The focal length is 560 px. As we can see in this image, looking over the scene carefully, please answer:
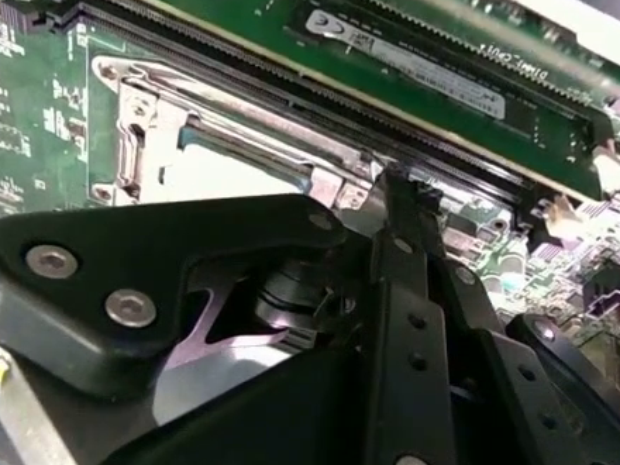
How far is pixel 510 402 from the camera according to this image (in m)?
0.08

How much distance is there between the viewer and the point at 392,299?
0.307ft

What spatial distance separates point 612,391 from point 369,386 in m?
0.06

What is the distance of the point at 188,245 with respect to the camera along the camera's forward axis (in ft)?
0.30

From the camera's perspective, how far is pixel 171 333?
0.07 m

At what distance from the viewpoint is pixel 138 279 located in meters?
0.08

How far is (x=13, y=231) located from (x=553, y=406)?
82mm

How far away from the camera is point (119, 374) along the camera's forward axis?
0.07 m

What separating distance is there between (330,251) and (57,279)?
0.05m

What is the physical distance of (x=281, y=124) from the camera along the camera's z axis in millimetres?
164

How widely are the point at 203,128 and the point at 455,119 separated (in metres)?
0.08

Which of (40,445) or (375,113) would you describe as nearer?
(40,445)

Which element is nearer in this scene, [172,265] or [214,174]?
[172,265]

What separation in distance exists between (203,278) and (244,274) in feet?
0.04

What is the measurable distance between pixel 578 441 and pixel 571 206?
0.08m

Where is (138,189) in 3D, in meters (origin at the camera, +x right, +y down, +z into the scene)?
(-0.058, -0.015, 0.196)

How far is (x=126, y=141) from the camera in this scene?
18.0 cm

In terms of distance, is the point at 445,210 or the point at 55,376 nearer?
the point at 55,376

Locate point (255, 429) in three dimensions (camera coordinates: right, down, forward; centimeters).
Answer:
(-0.7, 2.4, 6.8)

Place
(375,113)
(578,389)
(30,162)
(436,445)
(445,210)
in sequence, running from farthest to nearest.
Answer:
(30,162) > (445,210) > (375,113) > (578,389) > (436,445)

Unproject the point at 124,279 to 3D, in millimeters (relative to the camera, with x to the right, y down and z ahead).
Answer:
(-25, 6, 78)

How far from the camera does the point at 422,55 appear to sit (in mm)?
127

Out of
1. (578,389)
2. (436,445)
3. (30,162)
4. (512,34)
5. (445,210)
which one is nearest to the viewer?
(436,445)
